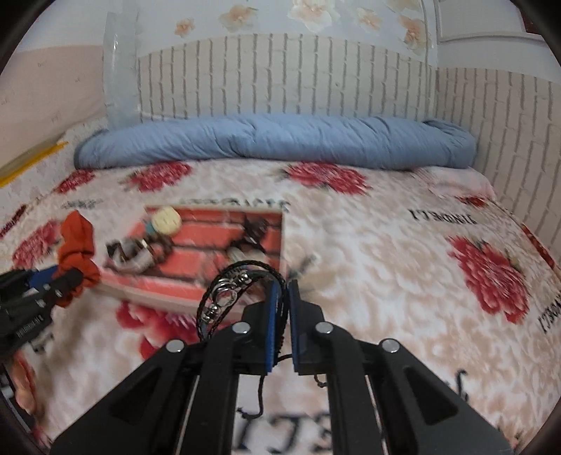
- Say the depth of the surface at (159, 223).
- 35.8 centimetres.
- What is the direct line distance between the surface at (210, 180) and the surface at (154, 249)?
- 31.8 centimetres.
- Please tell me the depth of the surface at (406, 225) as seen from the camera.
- 43.5 centimetres.
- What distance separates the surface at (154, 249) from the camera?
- 34.2 centimetres.
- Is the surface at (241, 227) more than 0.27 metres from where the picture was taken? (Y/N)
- Y.
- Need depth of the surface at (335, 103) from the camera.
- 100.9 centimetres.
